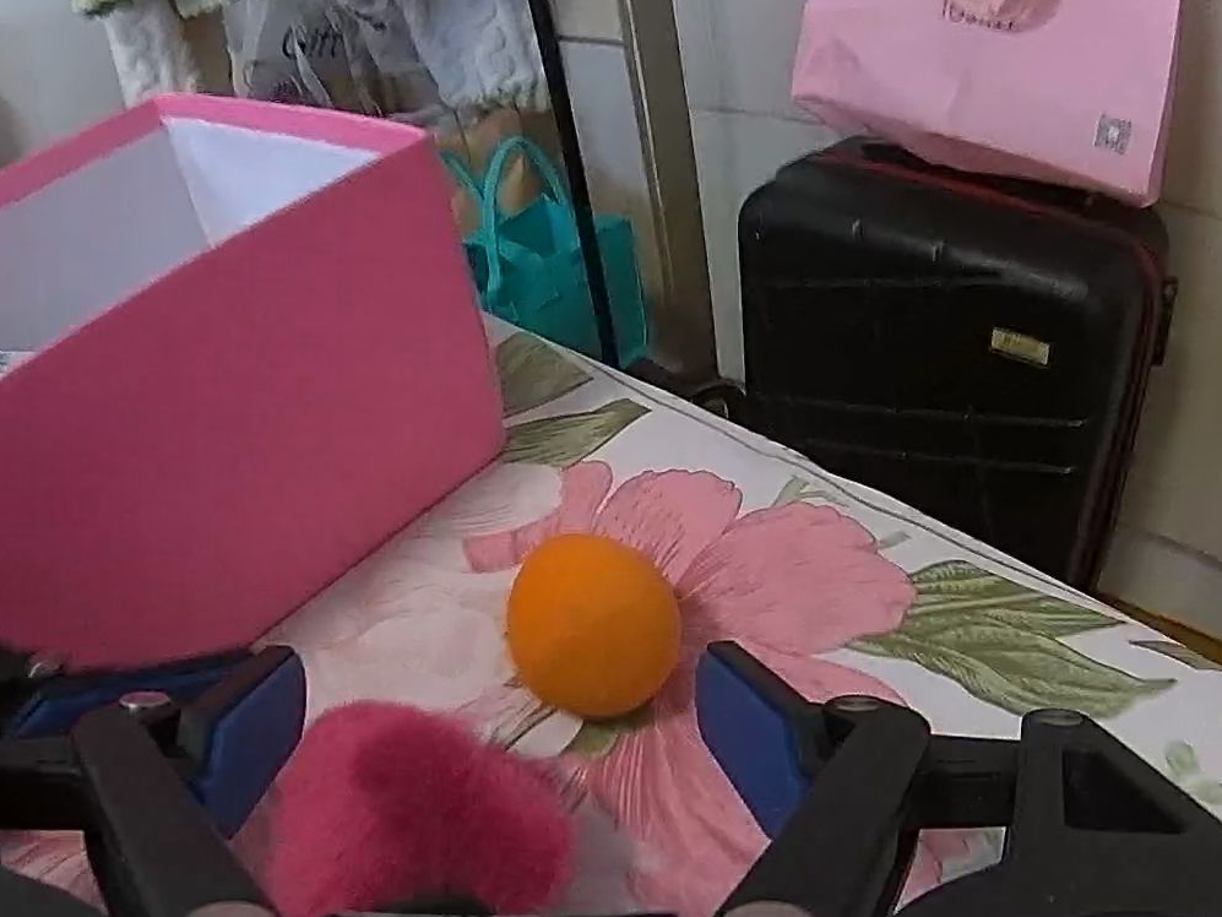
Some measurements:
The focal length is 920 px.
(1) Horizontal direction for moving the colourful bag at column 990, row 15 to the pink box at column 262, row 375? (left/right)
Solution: Left.
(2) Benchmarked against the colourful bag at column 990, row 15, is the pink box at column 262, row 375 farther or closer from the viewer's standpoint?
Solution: Closer.
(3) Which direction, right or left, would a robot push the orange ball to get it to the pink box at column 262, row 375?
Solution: Left.
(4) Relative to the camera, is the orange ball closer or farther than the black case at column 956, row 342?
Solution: Closer.
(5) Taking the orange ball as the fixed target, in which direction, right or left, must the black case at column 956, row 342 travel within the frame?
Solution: Left.
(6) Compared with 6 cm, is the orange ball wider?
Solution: No.
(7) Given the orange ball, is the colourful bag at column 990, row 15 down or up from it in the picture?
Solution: Up.
